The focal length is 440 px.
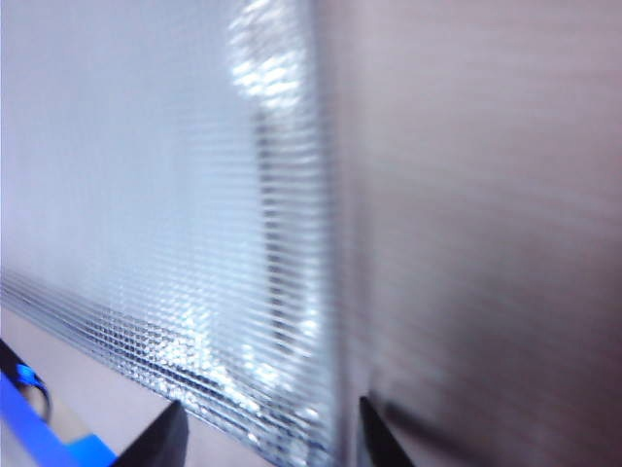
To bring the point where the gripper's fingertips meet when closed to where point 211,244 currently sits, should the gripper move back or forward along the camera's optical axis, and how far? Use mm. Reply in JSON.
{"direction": "forward", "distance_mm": 39}

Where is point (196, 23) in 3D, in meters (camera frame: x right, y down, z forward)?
(-0.032, -0.056, 0.120)

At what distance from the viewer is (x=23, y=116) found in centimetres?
20.4

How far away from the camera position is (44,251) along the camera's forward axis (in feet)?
0.721

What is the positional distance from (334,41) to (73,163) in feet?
0.444

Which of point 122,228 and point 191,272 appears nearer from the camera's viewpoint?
point 191,272

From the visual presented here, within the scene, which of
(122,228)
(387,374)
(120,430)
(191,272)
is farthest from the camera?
(120,430)

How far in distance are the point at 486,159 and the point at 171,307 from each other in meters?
0.118

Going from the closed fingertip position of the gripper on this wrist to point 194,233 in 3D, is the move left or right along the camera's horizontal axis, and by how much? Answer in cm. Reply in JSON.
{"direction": "left", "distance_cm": 2.9}

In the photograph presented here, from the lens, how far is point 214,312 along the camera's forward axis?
14.0 centimetres

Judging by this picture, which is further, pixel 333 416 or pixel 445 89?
pixel 333 416

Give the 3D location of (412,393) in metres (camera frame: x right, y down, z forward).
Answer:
(0.022, 0.036, 0.100)

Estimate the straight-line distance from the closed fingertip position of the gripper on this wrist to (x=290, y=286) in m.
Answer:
0.031

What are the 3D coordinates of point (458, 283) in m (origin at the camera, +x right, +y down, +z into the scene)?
(0.028, 0.010, 0.088)

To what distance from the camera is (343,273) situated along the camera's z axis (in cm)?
10.5

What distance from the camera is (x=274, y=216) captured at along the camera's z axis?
0.380 feet

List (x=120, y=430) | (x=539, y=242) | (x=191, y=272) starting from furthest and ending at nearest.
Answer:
(x=120, y=430)
(x=191, y=272)
(x=539, y=242)

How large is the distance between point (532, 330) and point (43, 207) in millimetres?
214

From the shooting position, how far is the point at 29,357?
0.866ft

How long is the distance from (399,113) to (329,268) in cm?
4.0

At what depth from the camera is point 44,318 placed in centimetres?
23.6

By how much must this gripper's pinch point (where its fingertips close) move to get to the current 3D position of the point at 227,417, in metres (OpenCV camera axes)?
(-0.020, 0.023, 0.048)

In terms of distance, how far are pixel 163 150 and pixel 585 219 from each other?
0.386ft

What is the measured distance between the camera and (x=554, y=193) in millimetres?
74

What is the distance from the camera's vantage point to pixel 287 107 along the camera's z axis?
106 mm

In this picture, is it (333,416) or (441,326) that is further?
(333,416)

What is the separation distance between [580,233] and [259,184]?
0.245 ft
